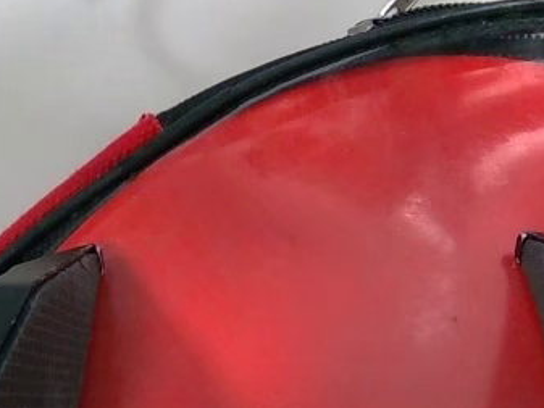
depth to the spot at pixel [244, 171]	11 centimetres
depth to the spot at pixel [294, 245]	11 centimetres
the spot at pixel [386, 389] depth estimate	9 centimetres
the spot at pixel [270, 370] depth	10 centimetres
distance camera to the spot at pixel [218, 171]	11 centimetres
